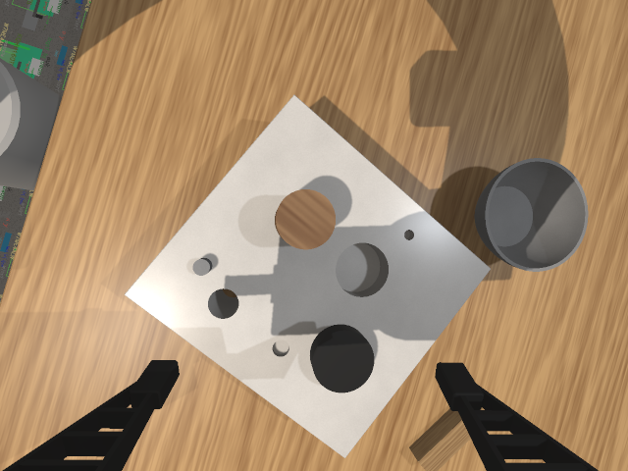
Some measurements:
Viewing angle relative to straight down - 8°
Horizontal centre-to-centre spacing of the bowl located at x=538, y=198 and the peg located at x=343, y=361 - 17.2 cm
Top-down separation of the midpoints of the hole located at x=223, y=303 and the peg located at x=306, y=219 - 6.6 cm
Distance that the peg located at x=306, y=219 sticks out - 3.5 cm
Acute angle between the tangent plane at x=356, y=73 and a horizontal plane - 0°
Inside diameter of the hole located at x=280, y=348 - 1.0 cm
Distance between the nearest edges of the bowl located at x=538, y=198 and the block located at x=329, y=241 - 1.9 cm
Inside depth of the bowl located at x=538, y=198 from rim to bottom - 3.4 cm
